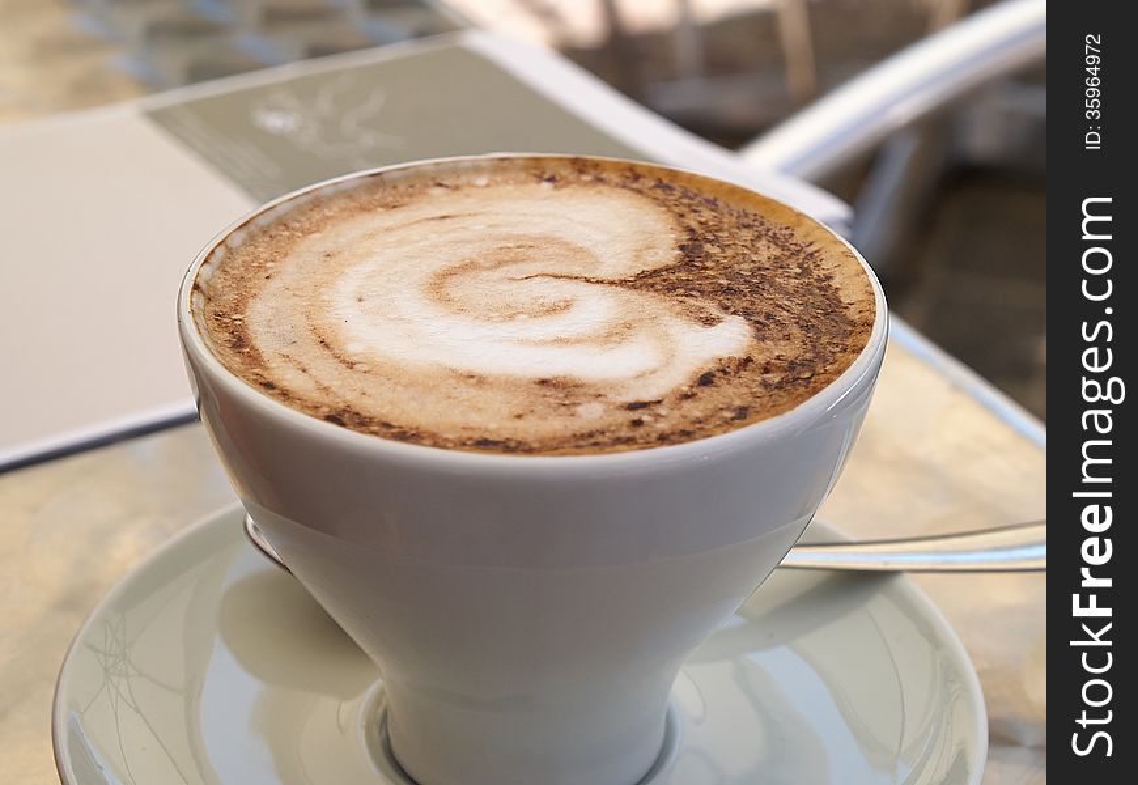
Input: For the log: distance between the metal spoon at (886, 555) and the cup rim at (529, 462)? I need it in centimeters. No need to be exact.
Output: Around 10 cm
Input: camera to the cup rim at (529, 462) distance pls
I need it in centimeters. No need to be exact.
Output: Around 26 cm
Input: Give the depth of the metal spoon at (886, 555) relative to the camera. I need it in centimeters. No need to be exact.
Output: Around 34 cm
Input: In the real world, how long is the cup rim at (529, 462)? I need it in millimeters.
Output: Around 87 mm
